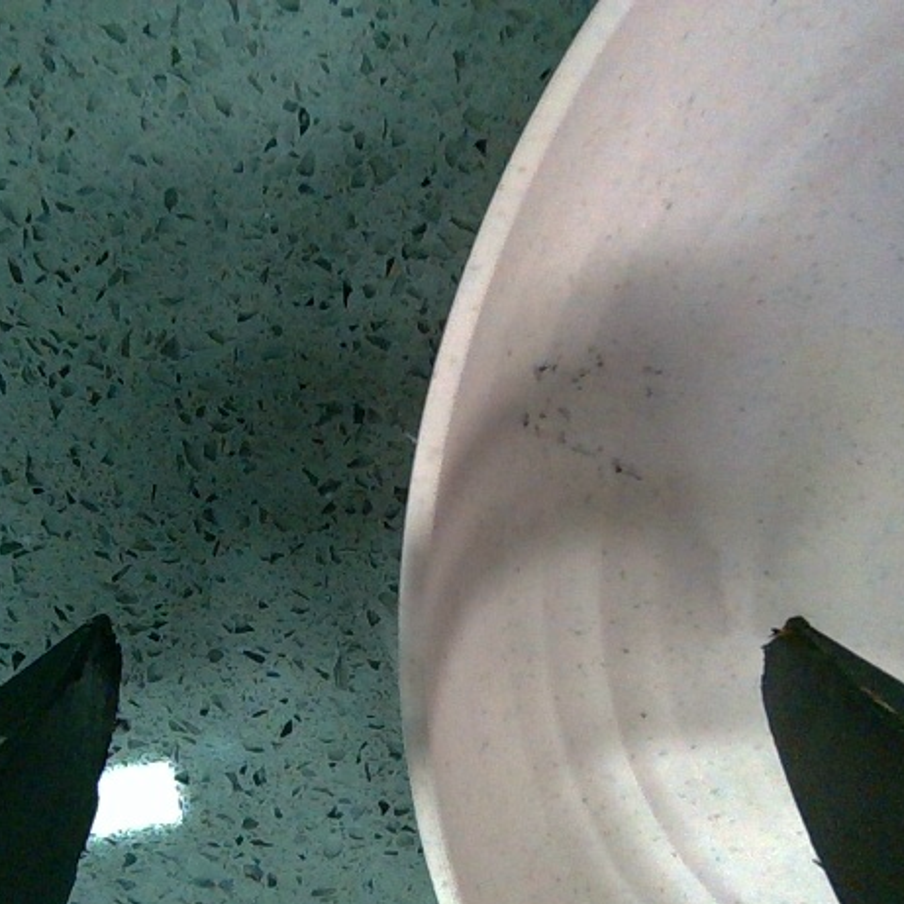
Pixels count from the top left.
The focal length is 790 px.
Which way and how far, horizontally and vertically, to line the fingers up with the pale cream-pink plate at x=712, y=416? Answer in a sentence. Jog 3.9 cm to the right and 2.3 cm up.
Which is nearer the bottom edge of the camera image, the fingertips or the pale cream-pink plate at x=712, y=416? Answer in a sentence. The fingertips are closer to the bottom edge than the pale cream-pink plate at x=712, y=416.
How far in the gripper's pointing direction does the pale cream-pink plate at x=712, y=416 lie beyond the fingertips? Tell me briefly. Approx. 2.1 cm.
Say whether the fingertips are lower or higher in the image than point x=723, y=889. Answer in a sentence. The fingertips are higher in the image.
